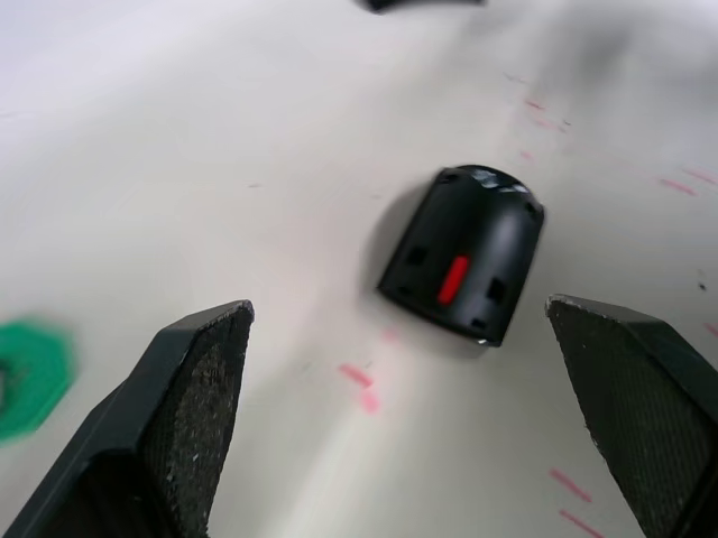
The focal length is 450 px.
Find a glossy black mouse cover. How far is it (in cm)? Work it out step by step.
Position in the image: (460, 263)
Endpoints: (411, 219), (527, 276)
Size in the image = √((527 - 411)² + (276 - 219)²) = 129 px
True size ≈ 5.7 cm
Depth = focal length × true size / size in the image = 450 × 5.7 / 129 = 19.9 cm
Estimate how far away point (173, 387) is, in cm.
6.2
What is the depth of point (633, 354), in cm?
7.2
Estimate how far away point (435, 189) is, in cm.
21.3
